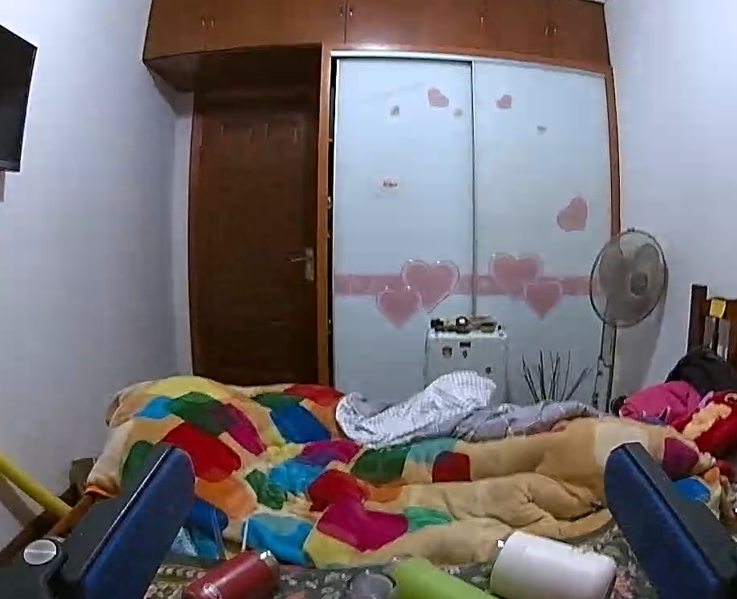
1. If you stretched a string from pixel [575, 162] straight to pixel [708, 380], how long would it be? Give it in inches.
56.5 in
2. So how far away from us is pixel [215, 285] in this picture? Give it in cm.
299.1 cm
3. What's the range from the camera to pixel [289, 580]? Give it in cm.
54.8 cm
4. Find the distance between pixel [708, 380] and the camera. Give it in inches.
50.0 in
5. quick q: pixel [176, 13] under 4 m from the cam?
yep
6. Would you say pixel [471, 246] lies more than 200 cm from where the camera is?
yep
